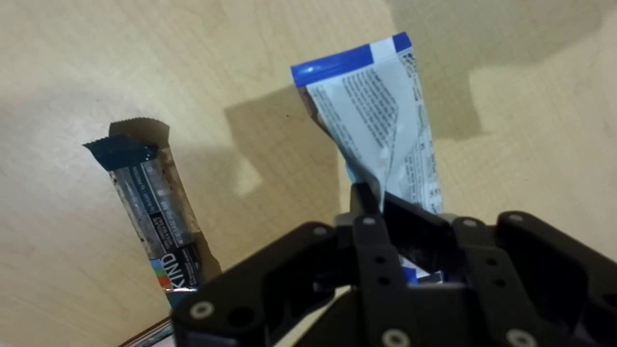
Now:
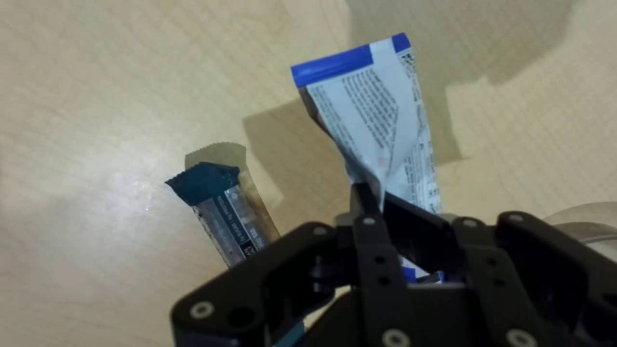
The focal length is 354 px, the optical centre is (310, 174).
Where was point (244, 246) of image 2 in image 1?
[153, 216]
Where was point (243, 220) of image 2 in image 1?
[157, 192]
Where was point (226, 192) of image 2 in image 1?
[142, 164]
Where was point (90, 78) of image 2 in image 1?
[25, 35]
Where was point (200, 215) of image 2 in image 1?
[115, 180]
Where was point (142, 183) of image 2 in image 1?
[65, 141]
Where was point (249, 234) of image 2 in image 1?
[160, 206]
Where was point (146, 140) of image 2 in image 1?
[74, 102]
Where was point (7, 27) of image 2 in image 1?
out of view
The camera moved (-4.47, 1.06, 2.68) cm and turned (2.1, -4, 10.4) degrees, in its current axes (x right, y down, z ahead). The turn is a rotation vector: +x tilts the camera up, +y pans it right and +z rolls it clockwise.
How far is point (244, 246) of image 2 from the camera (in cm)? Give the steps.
Same point in image 1: (153, 216)
Lens distortion: small
With the camera's turn undone = (153, 216) rotated by (-2.1, 4, -10.4) degrees = (192, 253)
Shift in x = 192 - 244 = -52 px
Pixels from centre = 192 - 310 = -118 px
Depth = (focal length · move right - pixels from centre · move ahead) / shift = (354 · (-4.47) - (-118) · 2.68) / (-52) = (-1582.38 - (-316.24)) / (-52) = -1266.14 / (-52) = 24.3 cm
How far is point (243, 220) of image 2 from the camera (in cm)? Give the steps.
Same point in image 1: (157, 192)
Lens distortion: small
With the camera's turn undone = (157, 192) rotated by (-2.1, 4, -10.4) degrees = (192, 229)
Shift in x = 192 - 243 = -51 px
Pixels from centre = 192 - 310 = -118 px
Depth = (focal length · move right - pixels from centre · move ahead) / shift = (354 · (-4.47) - (-118) · 2.68) / (-51) = (-1582.38 - (-316.24)) / (-51) = -1266.14 / (-51) = 24.8 cm
